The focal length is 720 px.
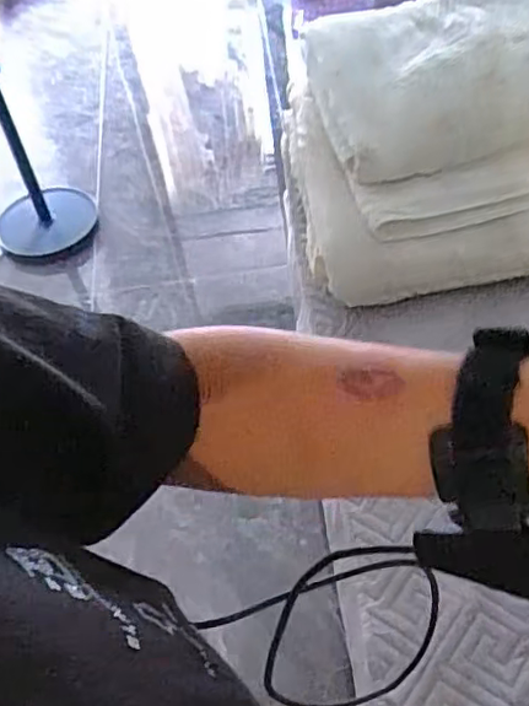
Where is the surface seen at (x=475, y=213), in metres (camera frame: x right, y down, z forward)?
(0.302, -0.194, 1.046)

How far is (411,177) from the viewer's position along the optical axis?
107.0 centimetres

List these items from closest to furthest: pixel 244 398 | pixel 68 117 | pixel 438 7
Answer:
pixel 244 398 → pixel 438 7 → pixel 68 117

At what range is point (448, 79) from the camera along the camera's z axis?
1.069 m

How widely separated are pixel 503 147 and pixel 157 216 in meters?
1.418

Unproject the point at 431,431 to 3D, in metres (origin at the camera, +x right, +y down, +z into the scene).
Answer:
(0.063, 0.030, 0.266)

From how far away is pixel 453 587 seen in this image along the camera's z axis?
0.812 meters

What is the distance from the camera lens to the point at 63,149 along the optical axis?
275.8 cm

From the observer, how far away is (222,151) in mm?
2693

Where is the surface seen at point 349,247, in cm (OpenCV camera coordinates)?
(12.8, -15.0, 109.2)

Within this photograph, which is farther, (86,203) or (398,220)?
(86,203)

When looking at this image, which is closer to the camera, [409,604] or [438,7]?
[409,604]

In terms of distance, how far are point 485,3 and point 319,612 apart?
1.051m

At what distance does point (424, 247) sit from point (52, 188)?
68.85 inches

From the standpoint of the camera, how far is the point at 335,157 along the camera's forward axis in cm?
111.2

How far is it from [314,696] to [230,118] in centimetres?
193.2

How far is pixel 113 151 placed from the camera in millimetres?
2574

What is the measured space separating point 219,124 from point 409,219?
164.4 cm

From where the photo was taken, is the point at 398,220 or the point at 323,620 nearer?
the point at 398,220

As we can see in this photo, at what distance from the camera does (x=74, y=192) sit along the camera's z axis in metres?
2.447

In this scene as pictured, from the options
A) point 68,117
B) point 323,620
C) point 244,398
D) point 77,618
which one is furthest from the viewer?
point 68,117

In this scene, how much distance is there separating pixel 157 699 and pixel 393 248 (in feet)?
3.092

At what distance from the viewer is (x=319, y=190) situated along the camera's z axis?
114.0 centimetres
